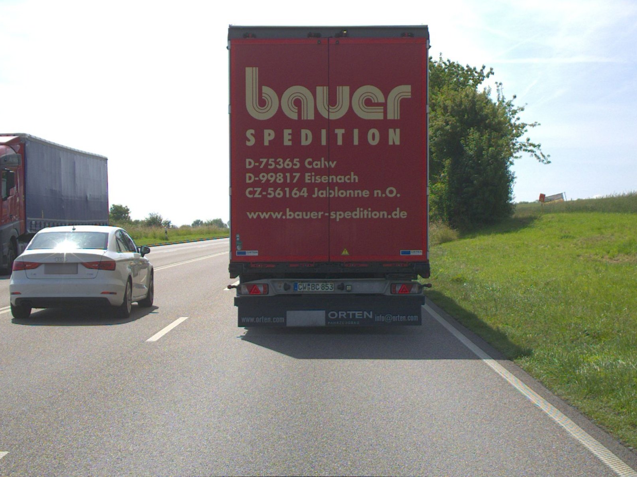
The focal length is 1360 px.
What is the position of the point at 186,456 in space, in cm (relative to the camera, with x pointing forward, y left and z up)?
(868, 84, -138)

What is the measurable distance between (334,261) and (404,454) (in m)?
8.26

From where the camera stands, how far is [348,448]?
895 centimetres

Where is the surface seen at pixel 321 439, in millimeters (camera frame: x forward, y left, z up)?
(9332, -22, -1364)

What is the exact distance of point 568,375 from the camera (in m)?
12.7

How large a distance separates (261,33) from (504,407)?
7438 millimetres

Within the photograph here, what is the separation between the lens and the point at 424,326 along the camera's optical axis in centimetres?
1699

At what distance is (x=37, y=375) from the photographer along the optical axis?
515 inches

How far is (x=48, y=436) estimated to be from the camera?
30.7 ft

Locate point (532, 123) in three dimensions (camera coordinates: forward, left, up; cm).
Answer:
(7887, -1233, 658)

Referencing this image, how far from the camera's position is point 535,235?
56046mm

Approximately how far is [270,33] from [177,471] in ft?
31.3

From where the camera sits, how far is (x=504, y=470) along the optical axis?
322 inches

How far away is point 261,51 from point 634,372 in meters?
7.08

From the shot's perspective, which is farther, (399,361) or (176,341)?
(176,341)

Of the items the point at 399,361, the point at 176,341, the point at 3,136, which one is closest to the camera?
the point at 399,361

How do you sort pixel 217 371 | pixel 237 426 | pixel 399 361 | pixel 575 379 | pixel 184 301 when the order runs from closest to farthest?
pixel 237 426
pixel 575 379
pixel 217 371
pixel 399 361
pixel 184 301

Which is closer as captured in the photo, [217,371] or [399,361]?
[217,371]

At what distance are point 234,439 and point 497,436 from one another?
1820mm

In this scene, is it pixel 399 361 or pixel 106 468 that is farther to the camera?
pixel 399 361

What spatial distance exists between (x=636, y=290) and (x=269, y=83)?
12.2m

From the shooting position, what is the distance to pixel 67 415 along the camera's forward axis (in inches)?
407

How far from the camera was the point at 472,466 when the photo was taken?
8333mm
